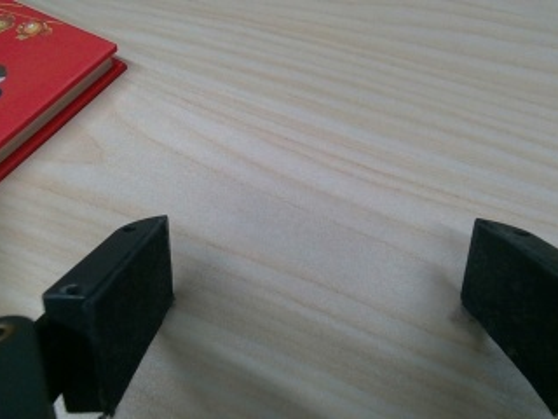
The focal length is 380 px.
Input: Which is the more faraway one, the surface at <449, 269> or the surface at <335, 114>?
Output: The surface at <335, 114>
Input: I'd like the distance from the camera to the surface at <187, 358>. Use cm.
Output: 9.3cm
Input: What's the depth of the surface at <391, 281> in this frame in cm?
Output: 10.3cm
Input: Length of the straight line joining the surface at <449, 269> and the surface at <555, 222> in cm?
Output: 3.8cm
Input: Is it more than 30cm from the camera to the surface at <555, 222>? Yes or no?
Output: No
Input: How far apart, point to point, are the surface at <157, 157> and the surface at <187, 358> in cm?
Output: 6.4cm
